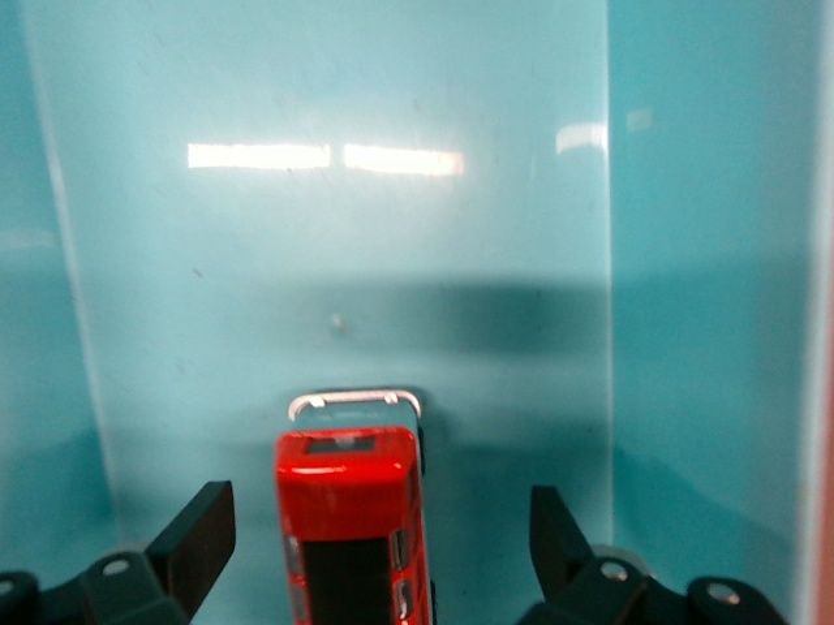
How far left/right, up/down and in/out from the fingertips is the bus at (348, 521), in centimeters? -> 1.1cm to the left, 0.1cm down and 1.3cm back
